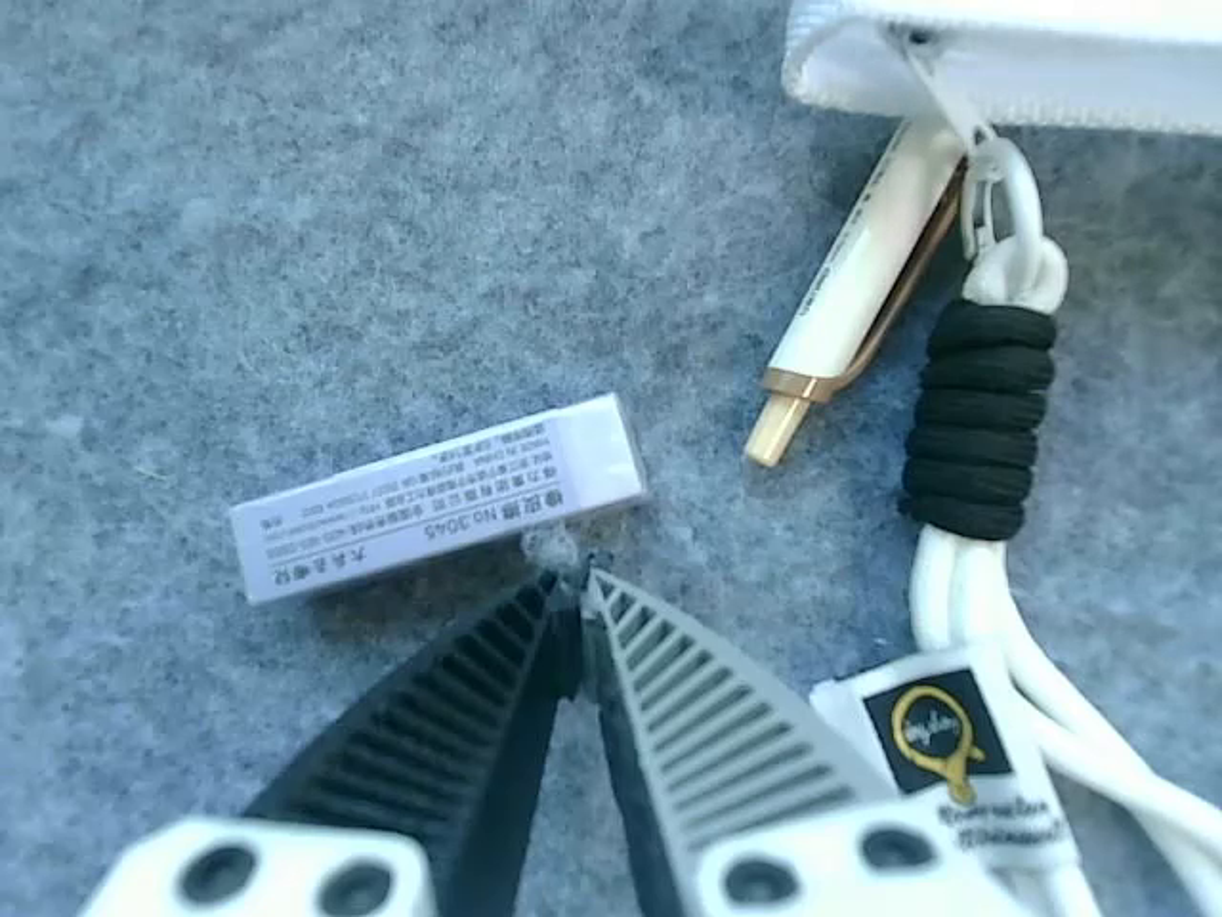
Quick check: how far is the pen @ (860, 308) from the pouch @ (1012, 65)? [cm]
roughly 3.5 cm
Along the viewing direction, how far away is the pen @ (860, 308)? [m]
roughly 0.126 m
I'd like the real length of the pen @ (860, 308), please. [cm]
roughly 5.5 cm
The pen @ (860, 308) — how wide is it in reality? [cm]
roughly 1.4 cm
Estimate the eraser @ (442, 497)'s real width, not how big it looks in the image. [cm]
roughly 1.5 cm
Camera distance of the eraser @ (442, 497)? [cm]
roughly 12.3 cm
